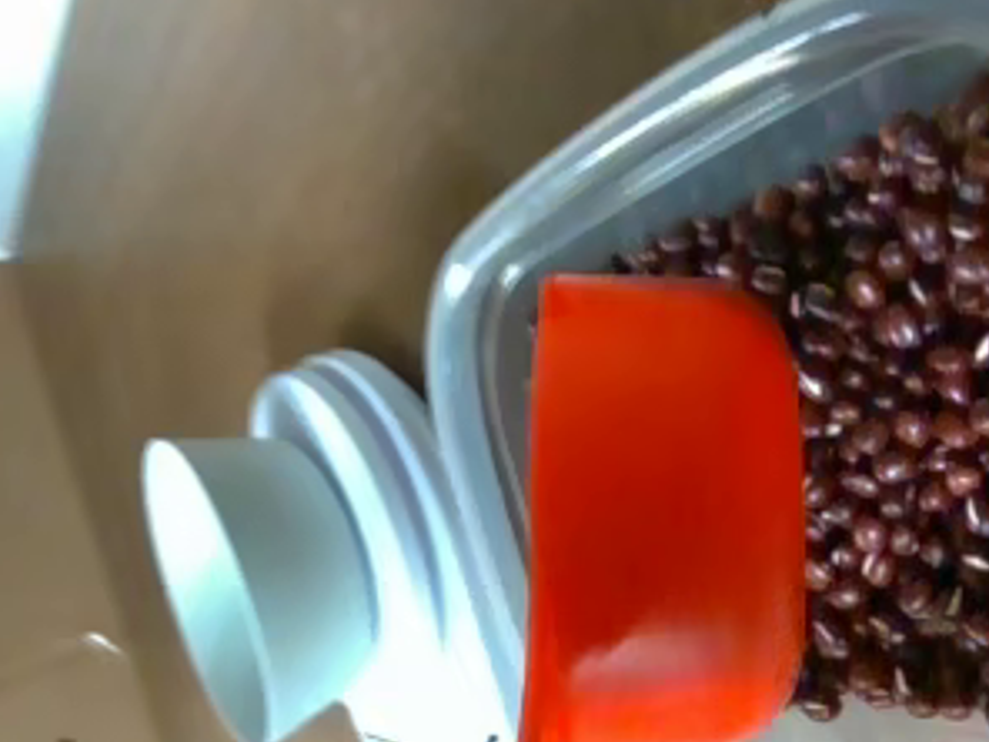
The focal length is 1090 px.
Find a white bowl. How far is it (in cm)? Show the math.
Position in the image: (265, 576)
Edge pixels: (220, 441), (311, 717)
Size in pixels = √((311 - 220)² + (717 - 441)²) = 291 px
Real size ≈ 10.2 cm
Distance = focal length · real size / size in pixels = 1090 · 10.2 / 291 = 38.2 cm
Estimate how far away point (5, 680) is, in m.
1.105
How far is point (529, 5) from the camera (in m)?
0.291
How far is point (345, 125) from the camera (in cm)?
40.2
